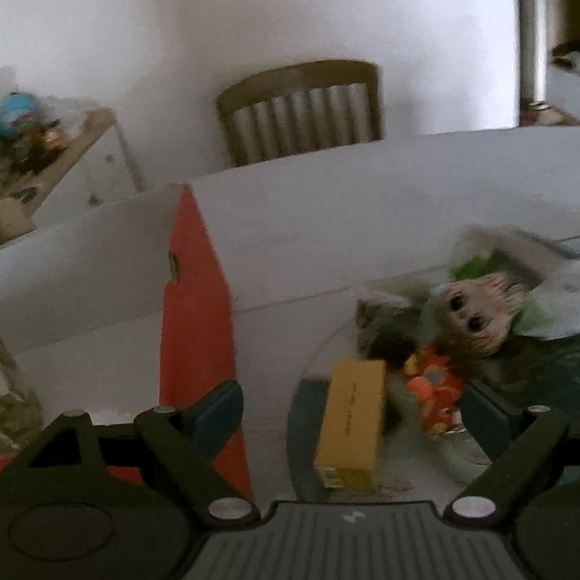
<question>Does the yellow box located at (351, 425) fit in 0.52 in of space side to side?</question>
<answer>no</answer>
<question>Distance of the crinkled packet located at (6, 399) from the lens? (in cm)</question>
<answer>21.4 cm</answer>
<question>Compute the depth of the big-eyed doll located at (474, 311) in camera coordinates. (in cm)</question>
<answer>24.9 cm</answer>
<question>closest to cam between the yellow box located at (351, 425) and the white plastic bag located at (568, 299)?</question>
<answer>the yellow box</answer>
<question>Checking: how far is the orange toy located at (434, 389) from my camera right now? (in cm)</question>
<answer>22.0 cm</answer>
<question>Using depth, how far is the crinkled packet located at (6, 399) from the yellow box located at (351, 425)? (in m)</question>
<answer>0.250 m</answer>
